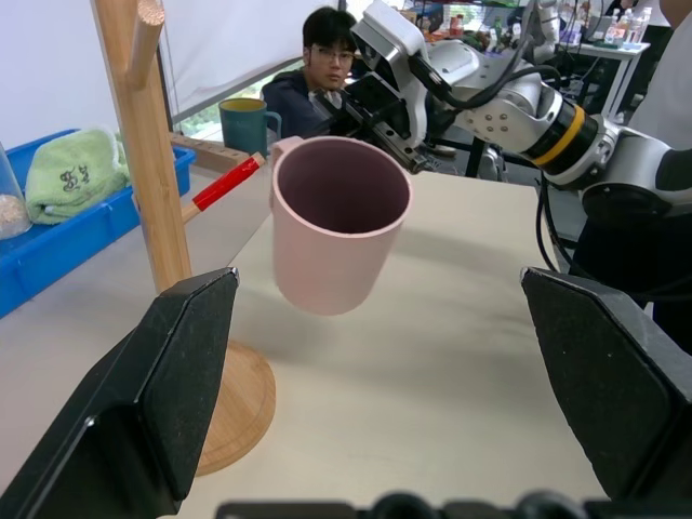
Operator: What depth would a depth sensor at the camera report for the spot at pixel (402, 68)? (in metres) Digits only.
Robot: 0.309
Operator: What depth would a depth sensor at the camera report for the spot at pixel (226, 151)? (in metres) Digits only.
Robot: 0.737
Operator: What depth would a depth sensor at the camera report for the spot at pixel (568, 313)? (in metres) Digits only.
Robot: 0.083
